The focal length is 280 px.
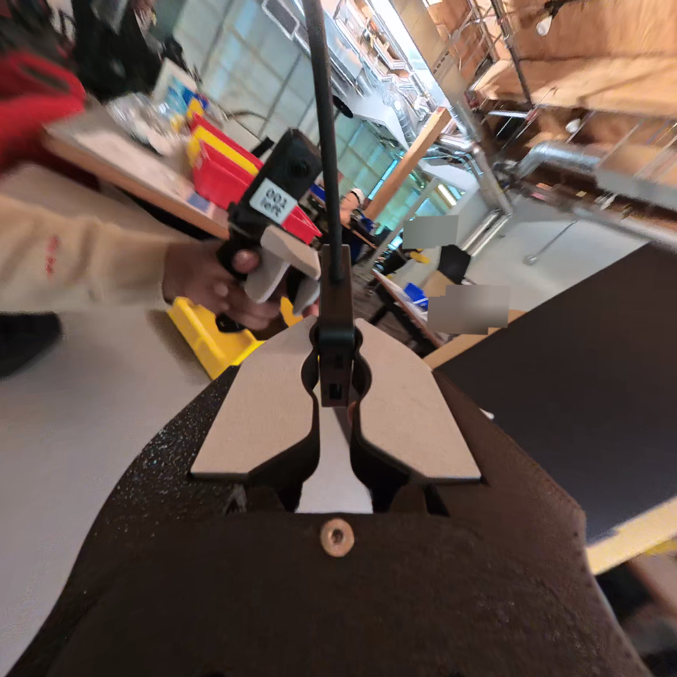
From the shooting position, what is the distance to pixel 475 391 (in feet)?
1.525

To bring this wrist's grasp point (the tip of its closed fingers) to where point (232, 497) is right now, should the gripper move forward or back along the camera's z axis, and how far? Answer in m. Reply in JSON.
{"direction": "back", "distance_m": 0.085}

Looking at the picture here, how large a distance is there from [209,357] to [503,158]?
5096 millimetres

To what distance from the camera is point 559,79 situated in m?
2.985

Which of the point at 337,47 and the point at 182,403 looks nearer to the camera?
the point at 182,403

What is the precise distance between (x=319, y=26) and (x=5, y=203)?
0.325 meters

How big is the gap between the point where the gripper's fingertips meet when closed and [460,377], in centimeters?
41.1

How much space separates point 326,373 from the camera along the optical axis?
118mm

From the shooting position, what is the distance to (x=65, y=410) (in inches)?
10.80

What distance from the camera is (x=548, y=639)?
40 millimetres

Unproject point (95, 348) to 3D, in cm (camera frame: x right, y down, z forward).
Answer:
(-29.1, 1.2, 34.0)

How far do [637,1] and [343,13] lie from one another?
149.16 inches

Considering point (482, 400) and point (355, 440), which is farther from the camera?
point (482, 400)

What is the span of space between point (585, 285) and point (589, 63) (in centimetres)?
405.7

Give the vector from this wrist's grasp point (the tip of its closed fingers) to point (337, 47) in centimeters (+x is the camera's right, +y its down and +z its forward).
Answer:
(-1.4, -505.7, 479.3)

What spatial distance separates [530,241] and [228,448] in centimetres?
573.2

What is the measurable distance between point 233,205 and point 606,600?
2256 millimetres

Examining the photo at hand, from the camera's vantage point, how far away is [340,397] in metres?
0.129

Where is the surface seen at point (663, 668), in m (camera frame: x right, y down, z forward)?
(1.291, 1.309, 1.127)

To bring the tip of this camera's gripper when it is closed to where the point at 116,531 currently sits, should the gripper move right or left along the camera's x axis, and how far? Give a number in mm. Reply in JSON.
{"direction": "left", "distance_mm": 40}

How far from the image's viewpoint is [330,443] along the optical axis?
1.579 feet

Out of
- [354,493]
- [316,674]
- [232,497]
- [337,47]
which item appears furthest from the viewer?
[337,47]

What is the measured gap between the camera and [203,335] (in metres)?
0.398

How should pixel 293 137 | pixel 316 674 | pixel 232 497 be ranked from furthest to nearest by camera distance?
pixel 293 137, pixel 232 497, pixel 316 674

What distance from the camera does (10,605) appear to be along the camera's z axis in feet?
0.584

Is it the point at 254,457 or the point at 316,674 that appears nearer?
the point at 316,674

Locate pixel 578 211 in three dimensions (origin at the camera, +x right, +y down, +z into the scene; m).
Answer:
(3.383, -1.784, 3.999)
